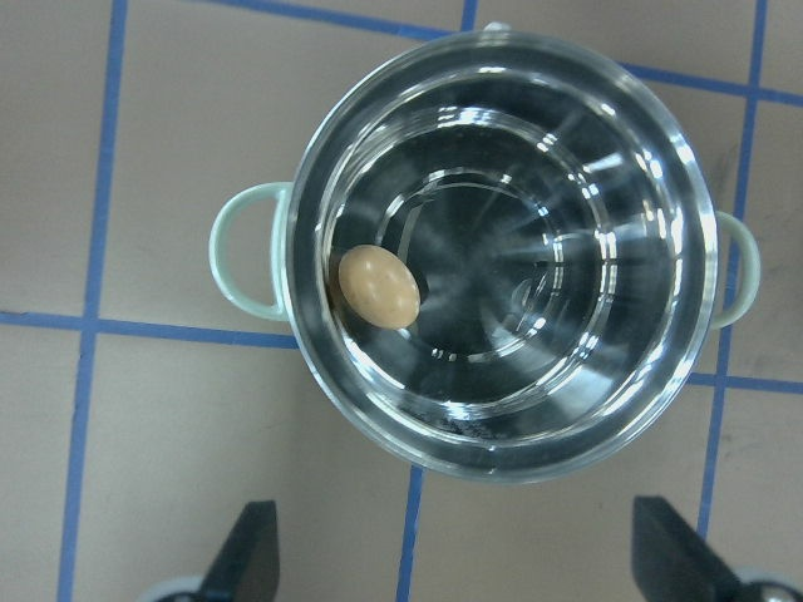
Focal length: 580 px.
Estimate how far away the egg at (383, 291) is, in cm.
35.0
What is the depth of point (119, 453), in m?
0.401
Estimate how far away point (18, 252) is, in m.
0.389
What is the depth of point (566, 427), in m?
0.340
